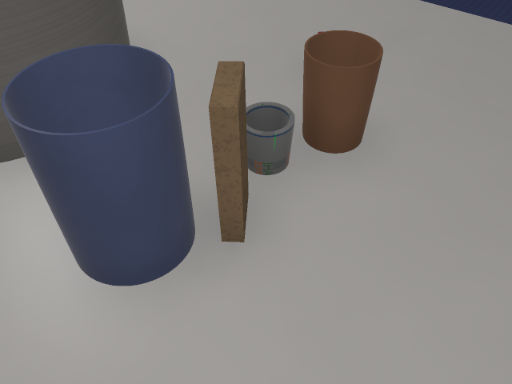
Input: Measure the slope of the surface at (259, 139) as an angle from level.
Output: approx. 86°
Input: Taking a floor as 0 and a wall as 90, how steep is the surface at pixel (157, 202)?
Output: approx. 89°
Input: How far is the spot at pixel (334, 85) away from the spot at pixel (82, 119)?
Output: approx. 6.6 inches
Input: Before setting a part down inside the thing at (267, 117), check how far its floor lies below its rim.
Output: approx. 1.4 inches
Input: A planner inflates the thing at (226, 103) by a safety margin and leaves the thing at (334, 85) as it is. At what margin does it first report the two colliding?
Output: approx. 2.8 inches
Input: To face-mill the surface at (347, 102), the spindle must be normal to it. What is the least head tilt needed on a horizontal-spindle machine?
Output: approx. 2°
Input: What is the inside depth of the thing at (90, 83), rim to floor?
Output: approx. 4.4 inches
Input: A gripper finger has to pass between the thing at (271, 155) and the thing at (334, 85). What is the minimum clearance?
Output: approx. 0.7 inches
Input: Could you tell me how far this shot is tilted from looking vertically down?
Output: approx. 45°
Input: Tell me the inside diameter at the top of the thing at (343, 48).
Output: approx. 2.1 inches
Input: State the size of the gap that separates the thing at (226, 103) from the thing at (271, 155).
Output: approx. 0.8 inches
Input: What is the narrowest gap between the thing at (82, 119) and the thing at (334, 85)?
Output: approx. 4.4 inches
